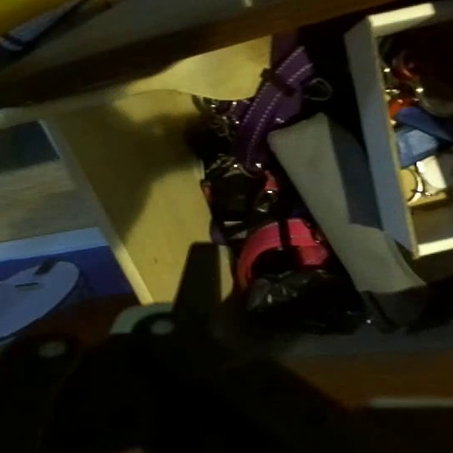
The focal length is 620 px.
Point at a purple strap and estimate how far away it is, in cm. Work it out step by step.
Position in the image: (268, 111)
Opposite edges: (233, 155), (307, 57)
Size in the image = √((307 − 233)² + (155 − 57)²) = 123 px
True size ≈ 9.9 cm
Depth = focal length × true size / size in the image = 620 × 9.9 / 123 = 49.9 cm
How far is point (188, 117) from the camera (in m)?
0.541
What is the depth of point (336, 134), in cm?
45.6
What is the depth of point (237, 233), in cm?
53.2
